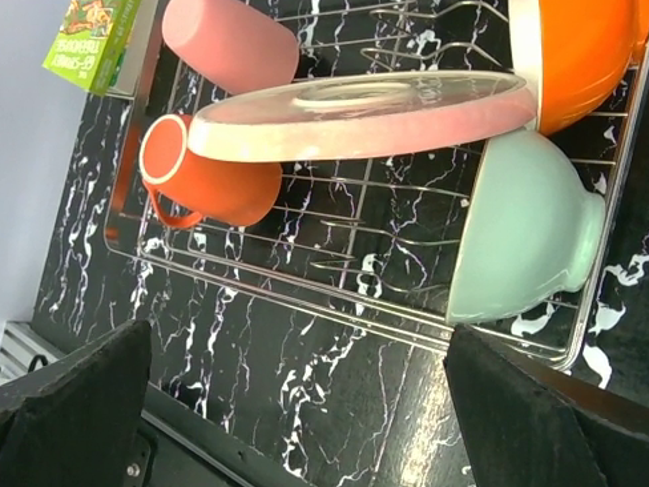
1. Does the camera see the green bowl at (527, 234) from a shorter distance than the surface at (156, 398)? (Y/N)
Y
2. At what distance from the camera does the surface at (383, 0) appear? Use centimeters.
47.4 centimeters
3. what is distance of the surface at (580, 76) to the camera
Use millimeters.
264 millimeters
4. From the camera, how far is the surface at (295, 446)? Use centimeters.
44.8 centimeters
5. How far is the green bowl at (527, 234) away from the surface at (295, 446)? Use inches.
11.6 inches
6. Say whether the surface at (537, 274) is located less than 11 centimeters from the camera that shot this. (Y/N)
N
